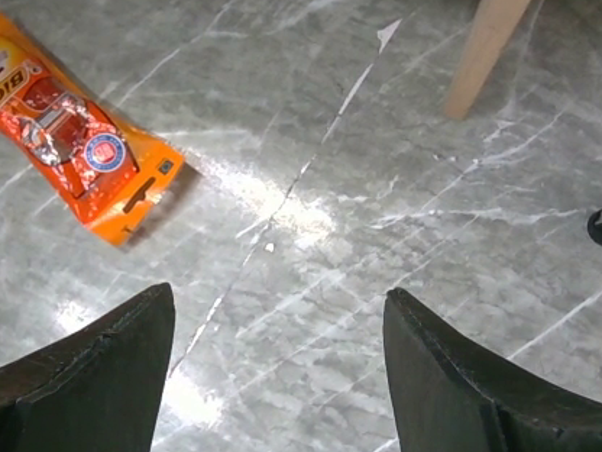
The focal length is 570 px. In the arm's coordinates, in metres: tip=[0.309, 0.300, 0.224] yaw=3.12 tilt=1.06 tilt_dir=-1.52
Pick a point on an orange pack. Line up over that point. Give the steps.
Orange pack: at (107, 167)
Going straight down, the gripper lands at: (330, 319)
Gap right in the image ≈ -0.139 m
Gap up in the image ≈ 0.094 m
Image right, in the arm's axes = (cos(yaw), sin(yaw)) = (cos(3.12), sin(3.12)) = (-1.000, 0.022)
Image up, in the arm's axes = (-sin(yaw), cos(yaw)) = (-0.022, -1.000)
Move = gap right * image right + gap up * image up = -0.139 * (-1.000, 0.022) + 0.094 * (-0.022, -1.000) = (0.137, -0.097) m
New position = tip + move = (0.309, 0.300) + (0.137, -0.097) = (0.446, 0.203) m
Length of the move = sqrt(0.137^2 + (-0.097)^2) = 0.168 m
Lined up before moving (within 0.02 m)? 0.168 >= 0.02, so no
